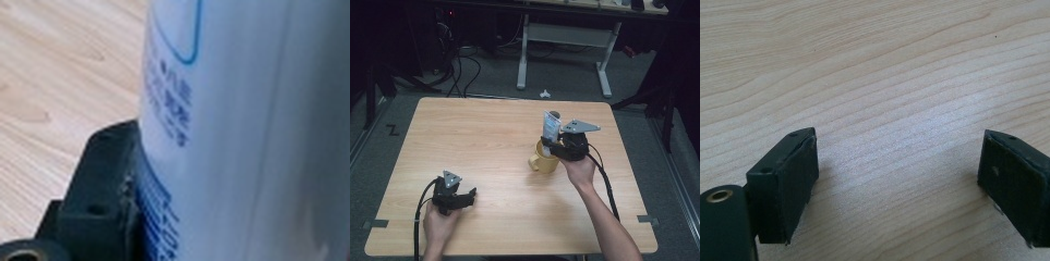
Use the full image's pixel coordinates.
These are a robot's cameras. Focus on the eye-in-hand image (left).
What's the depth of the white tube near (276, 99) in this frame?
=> 5.9 cm
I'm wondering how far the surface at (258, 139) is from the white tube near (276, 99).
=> 0.5 cm
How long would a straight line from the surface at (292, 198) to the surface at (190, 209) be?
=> 1.2 cm
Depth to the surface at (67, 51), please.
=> 39.4 cm
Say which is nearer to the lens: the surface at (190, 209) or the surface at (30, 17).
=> The surface at (190, 209)
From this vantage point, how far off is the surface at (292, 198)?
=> 6.5 cm
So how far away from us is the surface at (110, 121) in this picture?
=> 34.6 cm
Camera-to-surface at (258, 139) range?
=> 6.2 cm
